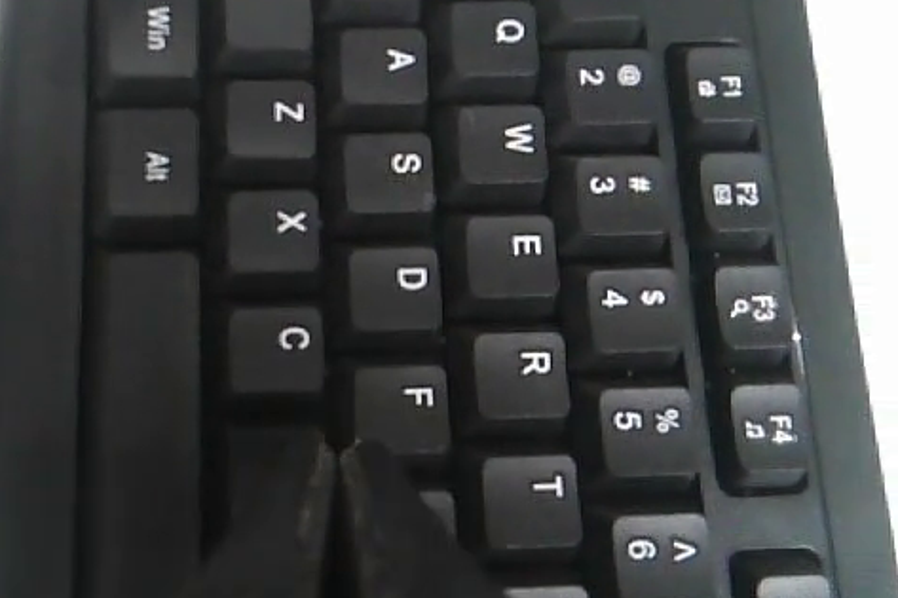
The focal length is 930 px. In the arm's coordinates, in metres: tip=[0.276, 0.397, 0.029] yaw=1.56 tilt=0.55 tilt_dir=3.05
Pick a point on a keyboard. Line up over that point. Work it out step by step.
Keyboard: at (411, 280)
Where the gripper would land: (324, 549)
Offset right in the picture: about 0.013 m
Offset up in the picture: about 0.040 m
Picture right, in the arm's axes = (cos(yaw), sin(yaw)) = (cos(1.56), sin(1.56)) = (0.011, 1.000)
Picture up, in the arm's axes = (-sin(yaw), cos(yaw)) = (-1.000, 0.011)
Move = offset right * picture right + offset up * picture up = 0.013 * (0.011, 1.000) + 0.040 * (-1.000, 0.011) = (-0.040, 0.013) m
Goal = tip + move = (0.276, 0.397) + (-0.040, 0.013) = (0.236, 0.410) m
Length of the move = sqrt((-0.040)^2 + 0.013^2) = 0.042 m
Lined up before the move (within 0.02 m)? 0.042 >= 0.02, so no
